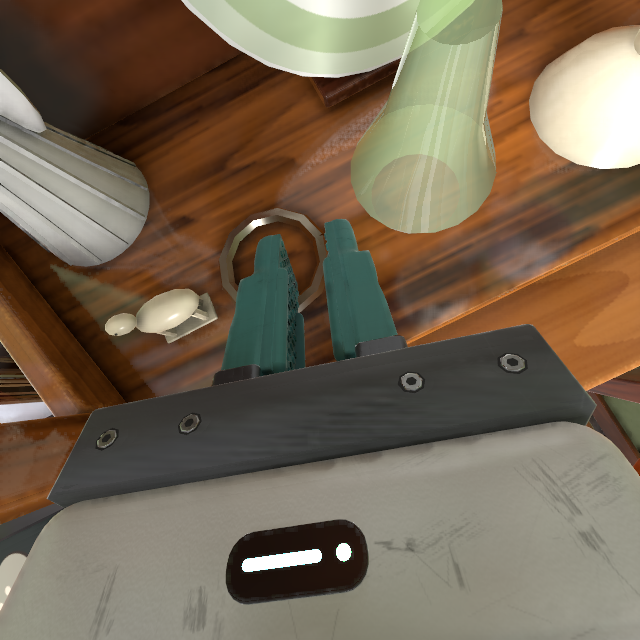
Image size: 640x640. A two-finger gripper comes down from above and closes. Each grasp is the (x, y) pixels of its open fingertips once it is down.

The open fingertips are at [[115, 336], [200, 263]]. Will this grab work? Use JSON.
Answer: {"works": false, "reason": "slips"}

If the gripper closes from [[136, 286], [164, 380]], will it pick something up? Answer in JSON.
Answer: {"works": true}

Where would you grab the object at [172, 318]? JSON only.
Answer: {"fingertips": [[162, 290], [188, 350]]}

